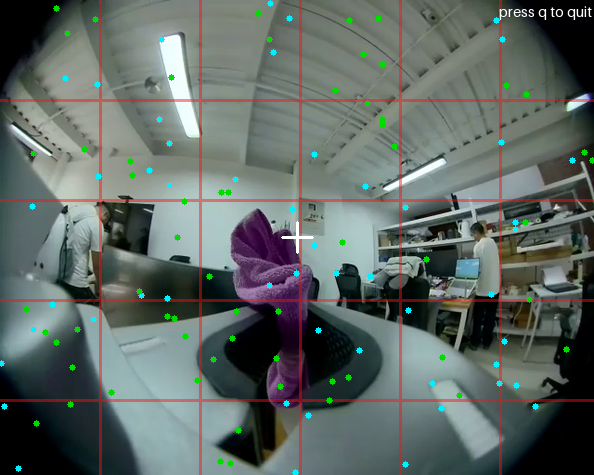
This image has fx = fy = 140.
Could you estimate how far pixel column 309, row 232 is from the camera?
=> roughly 2.07 meters
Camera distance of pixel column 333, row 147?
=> roughly 1.89 meters
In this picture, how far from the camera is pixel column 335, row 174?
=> roughly 2.45 meters
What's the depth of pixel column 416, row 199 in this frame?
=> roughly 2.42 meters
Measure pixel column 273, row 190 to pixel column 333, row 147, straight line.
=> roughly 1.16 meters
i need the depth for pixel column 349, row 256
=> roughly 2.48 meters
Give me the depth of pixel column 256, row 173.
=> roughly 2.12 meters
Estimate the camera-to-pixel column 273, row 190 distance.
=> roughly 2.17 meters
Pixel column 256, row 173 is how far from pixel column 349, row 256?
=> roughly 2.18 meters
